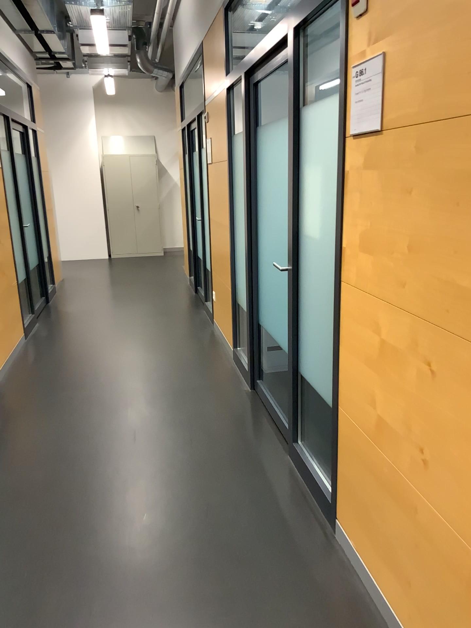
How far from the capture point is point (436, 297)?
131cm

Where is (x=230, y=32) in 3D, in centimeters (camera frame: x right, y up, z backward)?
(-3, 224, -424)

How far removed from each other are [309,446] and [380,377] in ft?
4.38

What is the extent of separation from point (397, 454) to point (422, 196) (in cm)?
77

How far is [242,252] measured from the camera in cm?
346

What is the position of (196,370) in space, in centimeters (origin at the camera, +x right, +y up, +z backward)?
(-30, -49, -406)

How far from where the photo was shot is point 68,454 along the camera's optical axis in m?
2.87

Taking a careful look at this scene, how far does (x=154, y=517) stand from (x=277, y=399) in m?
1.38

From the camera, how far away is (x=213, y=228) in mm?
4816

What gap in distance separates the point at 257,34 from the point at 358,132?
2.63 m

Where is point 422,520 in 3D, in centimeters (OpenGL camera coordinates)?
(52, -59, -145)

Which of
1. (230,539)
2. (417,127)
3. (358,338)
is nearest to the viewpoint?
(417,127)

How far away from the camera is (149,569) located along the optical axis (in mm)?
2010

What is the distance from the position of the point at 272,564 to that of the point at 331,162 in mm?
1572

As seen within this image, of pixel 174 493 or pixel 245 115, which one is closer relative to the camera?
pixel 174 493

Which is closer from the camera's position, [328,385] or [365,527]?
[365,527]

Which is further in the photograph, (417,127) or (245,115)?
(245,115)

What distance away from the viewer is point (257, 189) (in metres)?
3.23

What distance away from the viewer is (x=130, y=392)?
366cm

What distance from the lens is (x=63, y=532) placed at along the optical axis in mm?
2232

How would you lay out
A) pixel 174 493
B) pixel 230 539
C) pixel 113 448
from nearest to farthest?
pixel 230 539 < pixel 174 493 < pixel 113 448

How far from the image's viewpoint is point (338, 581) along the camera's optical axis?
75.2 inches

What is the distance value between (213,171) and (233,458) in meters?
2.75
